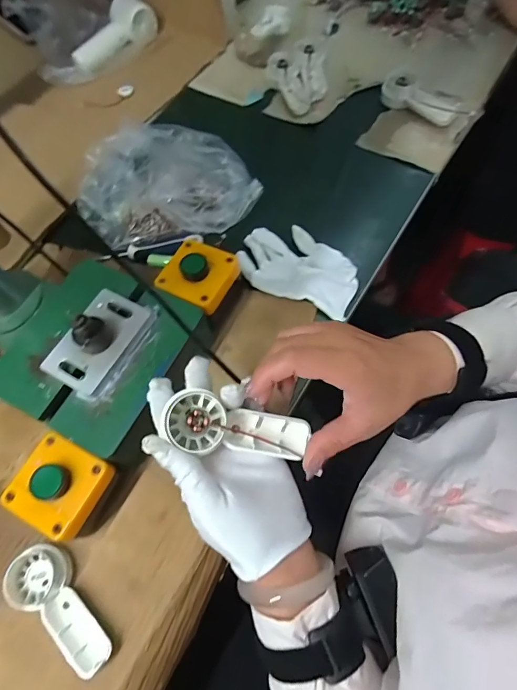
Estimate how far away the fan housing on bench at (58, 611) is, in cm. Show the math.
Endpoints: (13, 559), (110, 658)
Actual size ≈ 11.5 cm
Size in pixels = √((110 - 13)² + (658 - 559)²) = 139 px
Focal length ≈ 400 px
Distance = focal length · actual size / size in pixels = 400 · 11.5 / 139 = 33.1 cm
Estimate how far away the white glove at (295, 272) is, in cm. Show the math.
Endpoints: (243, 242), (358, 287)
Actual size ≈ 14.1 cm
Size in pixels = √((358 - 243)² + (287 - 242)²) = 123 px
Distance = focal length · actual size / size in pixels = 400 · 14.1 / 123 = 45.9 cm
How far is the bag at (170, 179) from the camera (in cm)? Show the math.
Endpoints: (78, 211), (258, 180)
Actual size ≈ 22.8 cm
Size in pixels = √((258 - 78)² + (211 - 180)²) = 183 px
Distance = focal length · actual size / size in pixels = 400 · 22.8 / 183 = 49.8 cm
